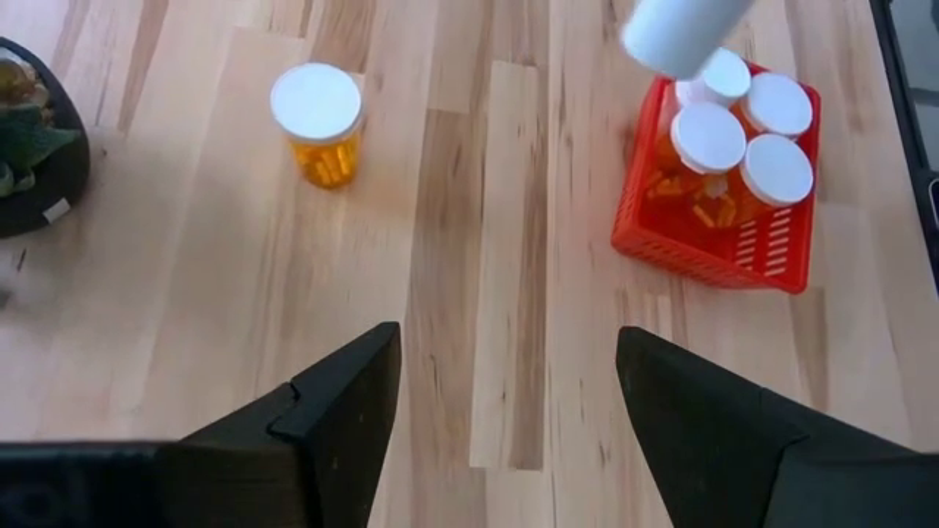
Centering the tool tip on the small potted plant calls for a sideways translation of 19.3cm left.
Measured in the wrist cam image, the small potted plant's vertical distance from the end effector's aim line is 3.8cm up.
